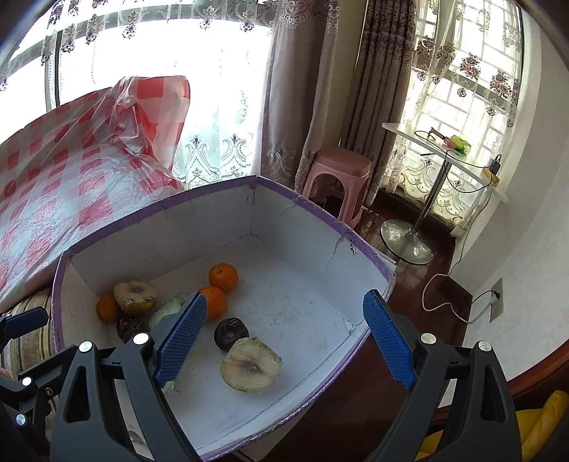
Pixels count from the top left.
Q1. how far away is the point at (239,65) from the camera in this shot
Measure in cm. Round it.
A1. 75 cm

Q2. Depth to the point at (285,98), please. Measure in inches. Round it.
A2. 33 in

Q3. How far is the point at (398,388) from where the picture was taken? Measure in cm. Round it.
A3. 65 cm

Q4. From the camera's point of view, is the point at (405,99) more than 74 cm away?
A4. yes

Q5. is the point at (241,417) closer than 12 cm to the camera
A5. no

